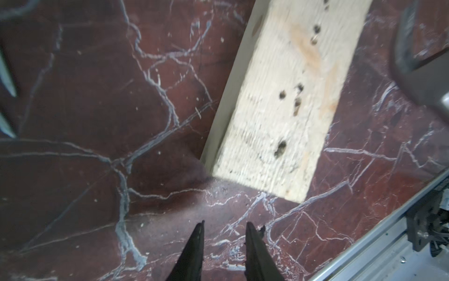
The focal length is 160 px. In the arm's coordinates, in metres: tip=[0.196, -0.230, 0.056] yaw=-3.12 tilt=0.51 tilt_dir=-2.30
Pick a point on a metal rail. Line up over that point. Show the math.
Metal rail: pixel (364, 243)
Spot straight below the gripper: (206, 197)
Offset right in the image ≈ 0.222 m
Offset up in the image ≈ -0.098 m
Image right, in the arm's axes = (cos(yaw), sin(yaw)) = (cos(-3.12), sin(-3.12)) = (-1.000, -0.022)
Image up, in the arm's axes = (-sin(yaw), cos(yaw)) = (0.022, -1.000)
Move = offset right * image right + offset up * image up = 0.222 * (-1.000, -0.022) + (-0.098) * (0.022, -1.000) = (-0.224, 0.093) m
Target = tip + move = (0.196, -0.230) + (-0.224, 0.093) = (-0.028, -0.137) m
Length of the move = sqrt((-0.224)^2 + 0.093^2) = 0.243 m
Lined up before moving (within 0.02 m)? 0.243 >= 0.02, so no
